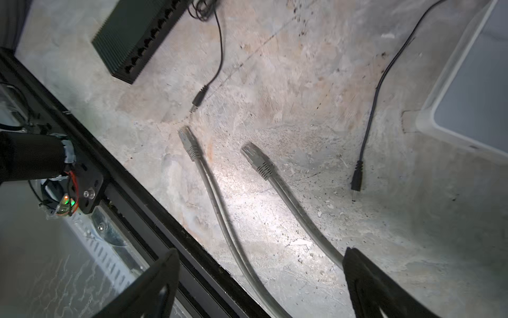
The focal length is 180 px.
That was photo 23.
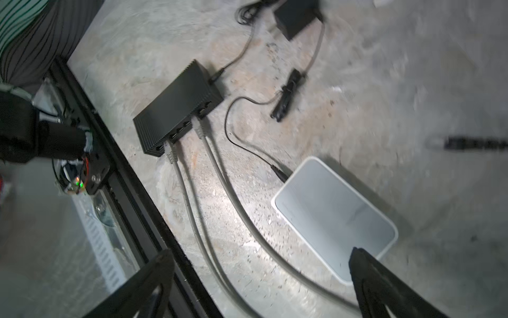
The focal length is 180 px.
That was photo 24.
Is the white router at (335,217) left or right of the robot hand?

Right!

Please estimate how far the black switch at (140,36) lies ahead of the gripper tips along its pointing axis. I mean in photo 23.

20.3 centimeters in the pointing direction.

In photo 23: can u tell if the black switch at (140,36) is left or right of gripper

Should be left.

